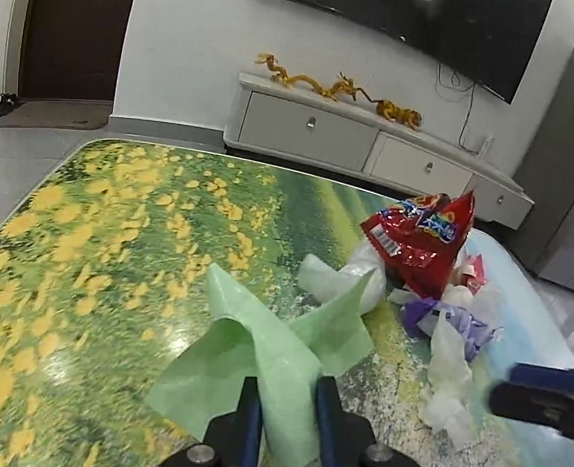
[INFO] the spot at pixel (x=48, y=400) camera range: 122 mm
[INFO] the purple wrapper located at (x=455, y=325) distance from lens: 212 mm
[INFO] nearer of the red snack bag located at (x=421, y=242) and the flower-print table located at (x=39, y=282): The flower-print table
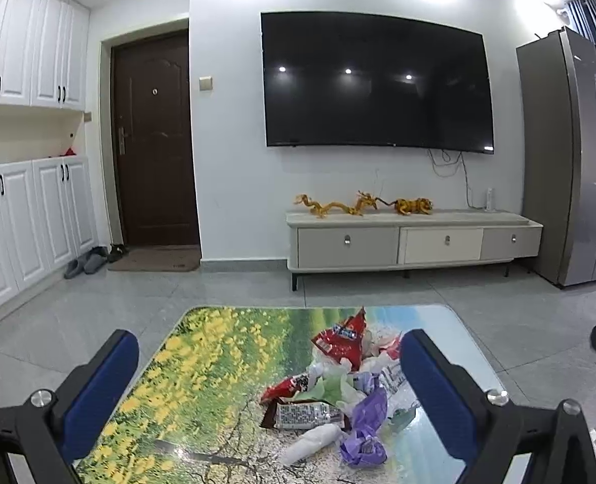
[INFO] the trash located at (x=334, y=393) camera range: 381 mm
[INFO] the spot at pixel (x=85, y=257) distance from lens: 2148 mm
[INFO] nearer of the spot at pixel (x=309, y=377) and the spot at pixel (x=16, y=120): The spot at pixel (x=309, y=377)
